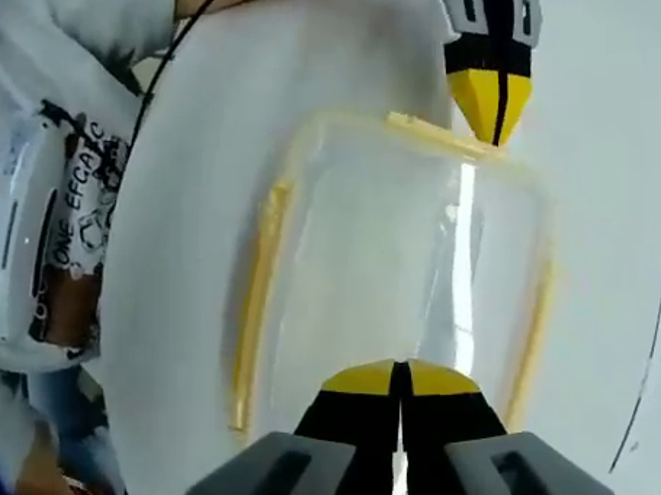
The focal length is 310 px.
(1) How far is pixel (375, 283) from where the picture was taken? No need to be exact. Spell it out.
Solution: Twenty centimetres.
(2) Tell me how far into the scene pixel (451, 383) sits, measured from the camera. No need to be exact. Spell it out.
Solution: Nine centimetres.
(3) I'd like the distance from the camera to pixel (507, 79). No need to be exact. Spell it out.
Solution: Fourteen centimetres.
(4) Could you estimate how far pixel (459, 5) is from the camera? No need to be exact. Spell it out.
Solution: Twelve centimetres.
(5) Pixel (384, 50) — depth? No need to be exact. Spell it out.
Solution: Twenty-one centimetres.
(6) Quick one: depth of pixel (436, 378)? No need to be exact. Spell it out.
Solution: Nine centimetres.
(7) From this vantage point, how far off is pixel (528, 176)? No need to be exact. Spell it out.
Solution: Twenty-one centimetres.
